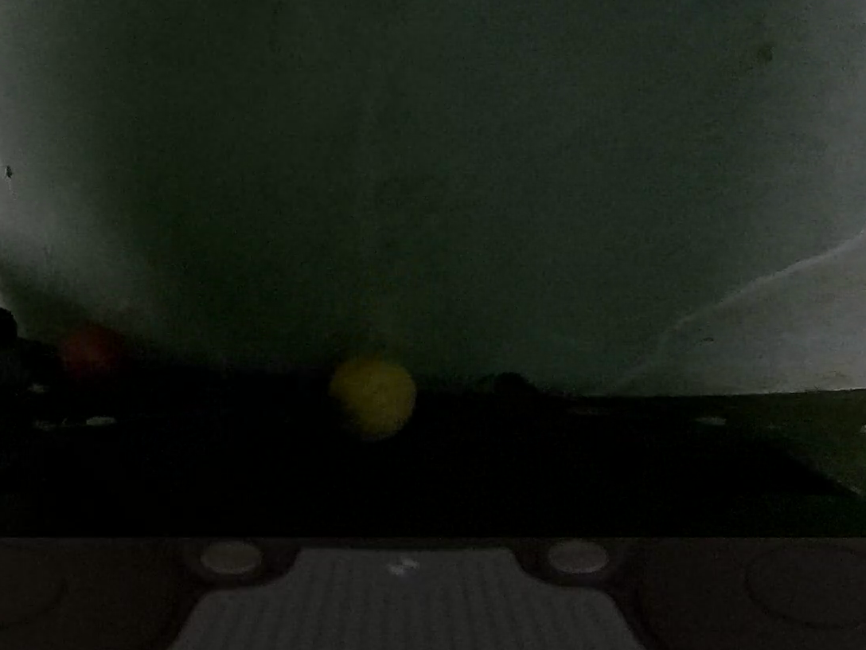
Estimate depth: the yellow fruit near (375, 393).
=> The camera is 15.0 centimetres from the yellow fruit near (375, 393).
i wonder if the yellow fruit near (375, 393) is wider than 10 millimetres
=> yes
